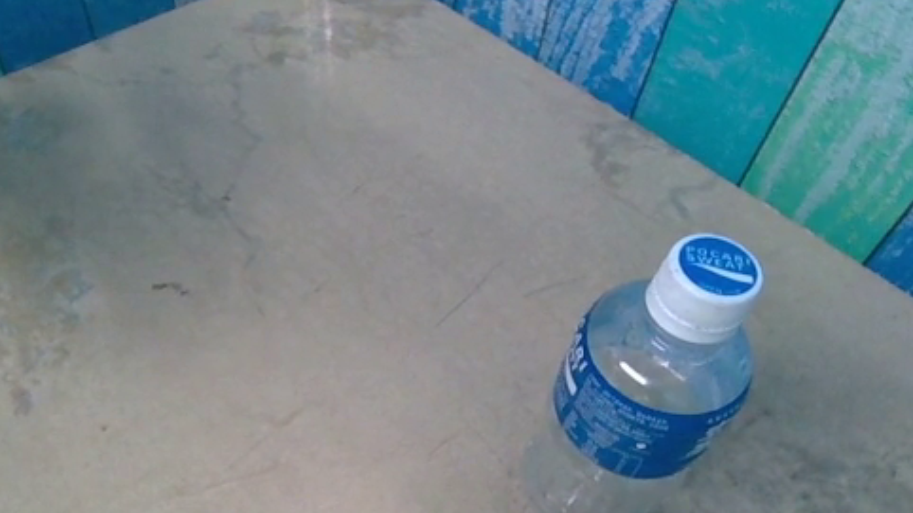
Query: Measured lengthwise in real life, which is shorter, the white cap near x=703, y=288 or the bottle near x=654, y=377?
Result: The white cap.
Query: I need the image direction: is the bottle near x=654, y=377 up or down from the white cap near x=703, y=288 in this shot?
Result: Down.
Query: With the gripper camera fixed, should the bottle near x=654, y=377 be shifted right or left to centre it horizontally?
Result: Left.
